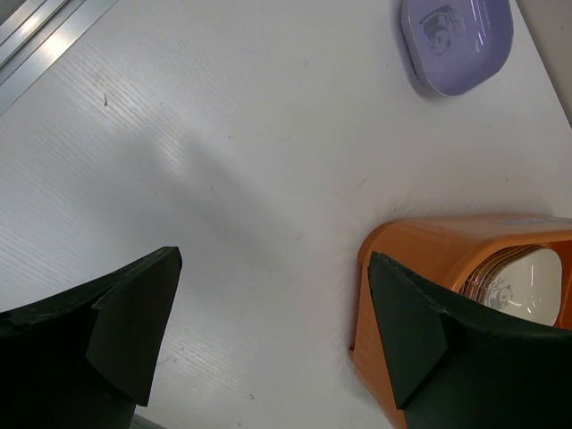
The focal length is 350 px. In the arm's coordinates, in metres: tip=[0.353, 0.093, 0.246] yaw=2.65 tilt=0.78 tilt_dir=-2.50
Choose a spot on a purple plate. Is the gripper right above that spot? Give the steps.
Purple plate: pixel (458, 40)
Where the gripper would land: (195, 194)
Offset right in the picture ≈ 0.322 m
Offset up in the picture ≈ 0.179 m
Picture right, in the arm's axes = (cos(yaw), sin(yaw)) = (cos(2.65), sin(2.65)) = (-0.882, 0.472)
Picture up, in the arm's axes = (-sin(yaw), cos(yaw)) = (-0.472, -0.882)
Move = offset right * picture right + offset up * picture up = 0.322 * (-0.882, 0.472) + 0.179 * (-0.472, -0.882) = (-0.368, -0.006) m
Goal = tip + move = (0.353, 0.093) + (-0.368, -0.006) = (-0.015, 0.087) m
Distance to move = sqrt((-0.368)^2 + (-0.006)^2) = 0.368 m
Lined up (within 0.02 m)? 0.368 >= 0.02, so no
